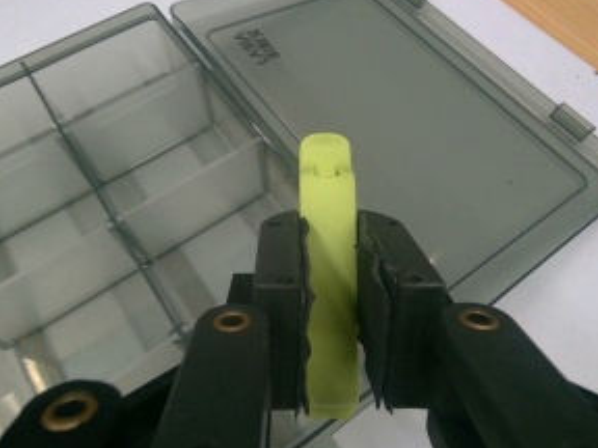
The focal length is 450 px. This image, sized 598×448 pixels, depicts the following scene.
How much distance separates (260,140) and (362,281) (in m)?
0.10

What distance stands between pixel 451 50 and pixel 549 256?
0.12 metres

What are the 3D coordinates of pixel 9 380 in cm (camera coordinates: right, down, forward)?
(-11.3, 6.1, 17.2)

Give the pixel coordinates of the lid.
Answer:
(430,117)

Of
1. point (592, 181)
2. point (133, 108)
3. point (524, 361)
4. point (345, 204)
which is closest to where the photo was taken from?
point (524, 361)

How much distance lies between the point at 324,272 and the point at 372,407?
4.12 inches

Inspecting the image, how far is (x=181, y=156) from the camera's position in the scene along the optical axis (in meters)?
0.22

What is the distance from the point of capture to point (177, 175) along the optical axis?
215mm

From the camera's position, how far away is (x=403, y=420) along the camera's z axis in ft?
0.56

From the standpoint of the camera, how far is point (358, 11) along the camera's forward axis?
258 mm

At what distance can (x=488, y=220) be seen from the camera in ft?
0.67

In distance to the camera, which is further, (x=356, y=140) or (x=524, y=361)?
(x=356, y=140)

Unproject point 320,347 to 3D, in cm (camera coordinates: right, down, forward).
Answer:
(0.4, 2.4, 8.8)

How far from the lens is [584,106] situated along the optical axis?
0.24m

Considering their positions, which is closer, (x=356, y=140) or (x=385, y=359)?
(x=385, y=359)

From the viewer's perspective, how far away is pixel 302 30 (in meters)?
0.25

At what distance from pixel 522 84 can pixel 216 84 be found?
15.7cm

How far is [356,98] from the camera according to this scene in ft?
0.76
